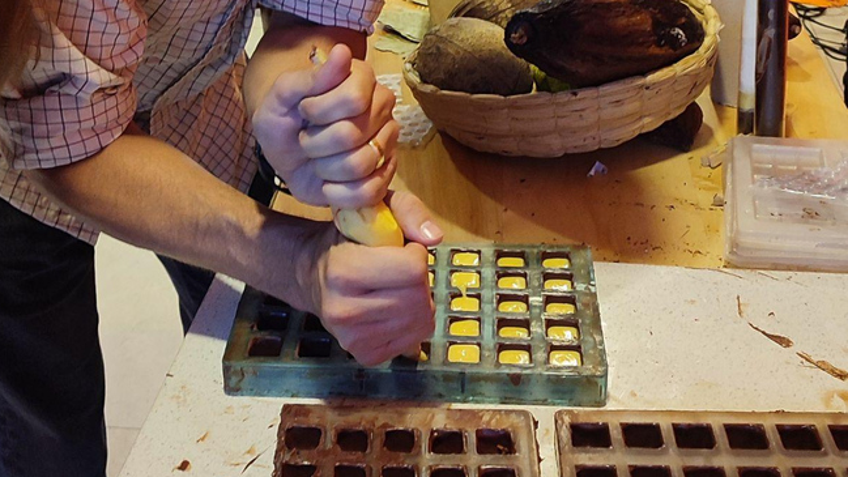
The dark chocolate mold tray at pixel [456, 365] — real length? Answer in a sentence. The physical length of the dark chocolate mold tray at pixel [456, 365] comes to roughly 27.2 cm.
What's the distance to the dark chocolate mold tray at pixel [456, 365] from the camera position? Answer in a sentence. The camera's distance to the dark chocolate mold tray at pixel [456, 365] comes out to 95.8 cm.
